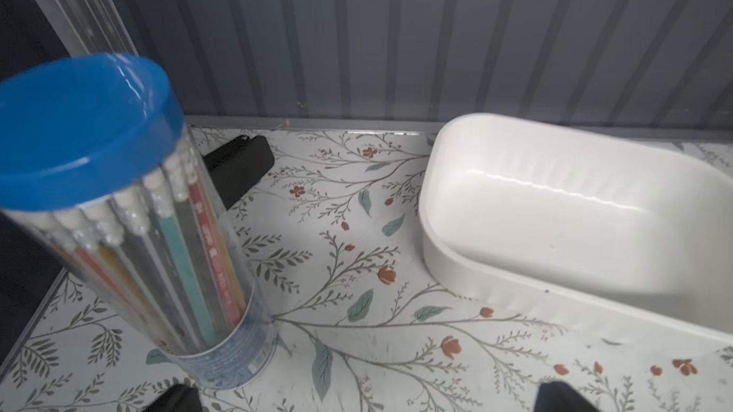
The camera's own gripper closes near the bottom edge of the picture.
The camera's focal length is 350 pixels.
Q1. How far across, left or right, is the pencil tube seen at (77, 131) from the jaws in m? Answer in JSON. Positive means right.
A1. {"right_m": -0.091}

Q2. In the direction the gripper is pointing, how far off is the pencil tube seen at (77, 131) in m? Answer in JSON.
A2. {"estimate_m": 0.047}

